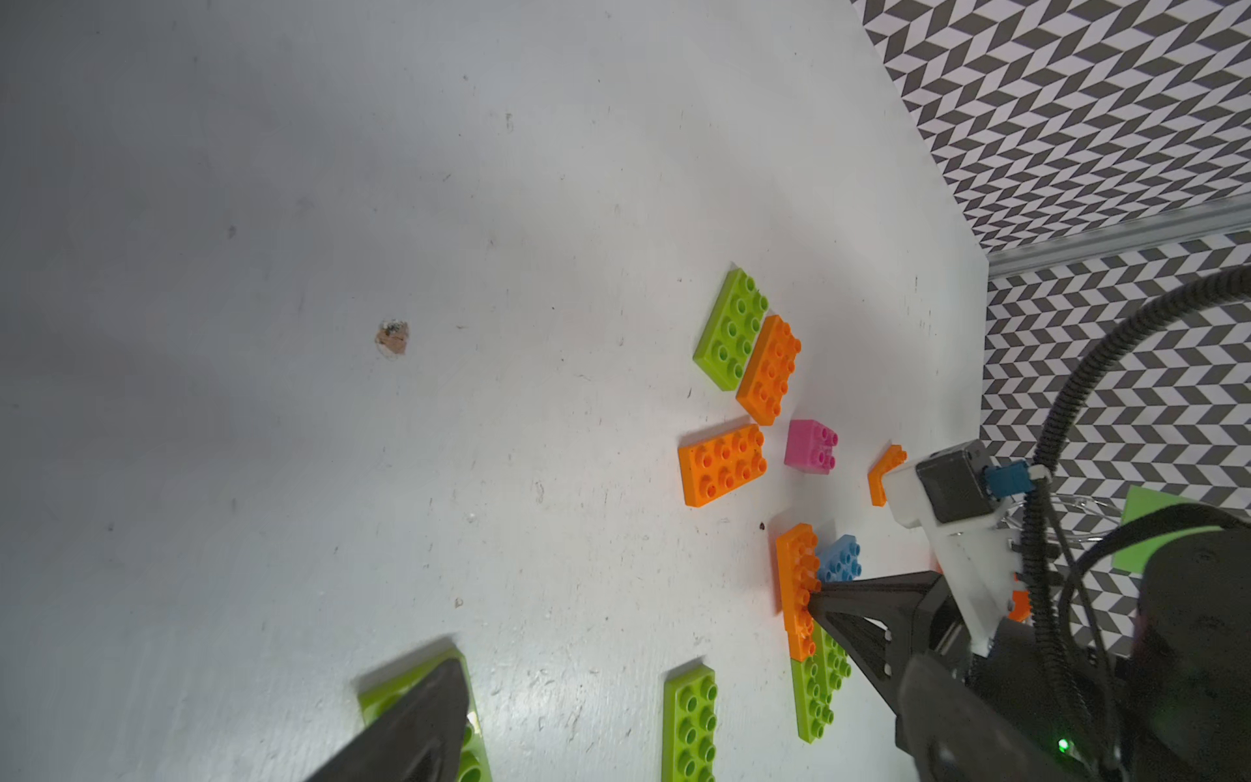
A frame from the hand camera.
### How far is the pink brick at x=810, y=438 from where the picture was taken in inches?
12.1

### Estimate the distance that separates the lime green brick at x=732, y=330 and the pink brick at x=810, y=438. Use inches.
3.9

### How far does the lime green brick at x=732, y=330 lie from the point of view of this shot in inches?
10.3

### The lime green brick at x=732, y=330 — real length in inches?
2.6

